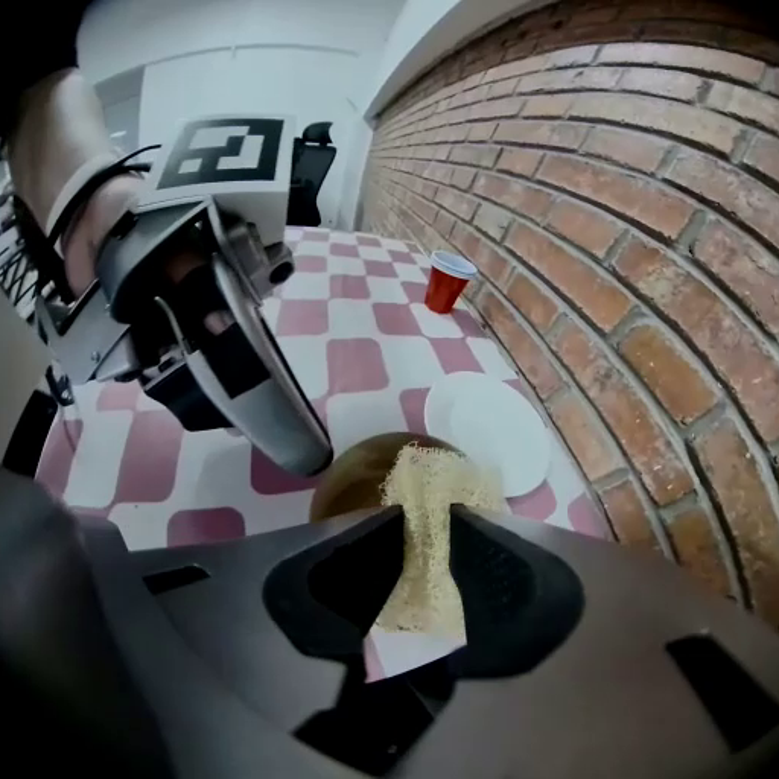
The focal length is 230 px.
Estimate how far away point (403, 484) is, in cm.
12.4
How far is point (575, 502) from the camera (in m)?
0.226
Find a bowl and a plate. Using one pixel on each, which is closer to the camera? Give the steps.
Bowl: pixel (349, 466), depth ~ 14.6 cm
Plate: pixel (490, 428), depth ~ 25.6 cm
Compare the depths: 14.6 < 25.6
Closer to the camera: bowl
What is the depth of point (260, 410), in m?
0.087
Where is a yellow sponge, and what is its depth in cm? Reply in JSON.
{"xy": [425, 510], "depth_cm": 11.3}
